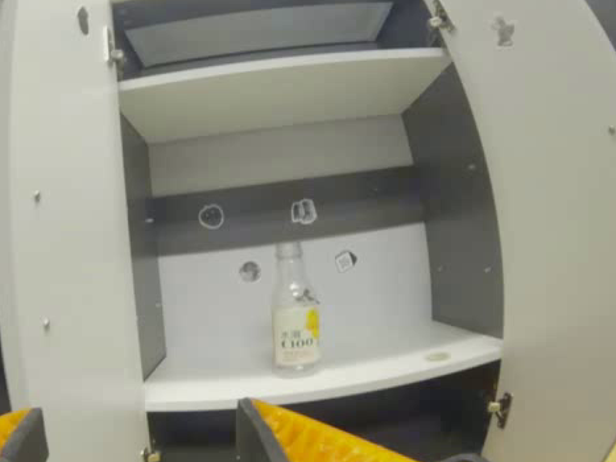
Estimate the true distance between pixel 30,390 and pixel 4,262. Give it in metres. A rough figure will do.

Approx. 0.09 metres.

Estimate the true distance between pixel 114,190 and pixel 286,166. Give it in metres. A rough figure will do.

Approx. 0.42 metres.

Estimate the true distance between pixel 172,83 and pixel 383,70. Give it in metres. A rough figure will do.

Approx. 0.31 metres.

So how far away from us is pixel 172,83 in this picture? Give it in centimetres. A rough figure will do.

Approx. 51 centimetres.

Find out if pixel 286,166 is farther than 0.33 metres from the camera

Yes.

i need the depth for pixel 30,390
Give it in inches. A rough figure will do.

Approx. 8 inches.

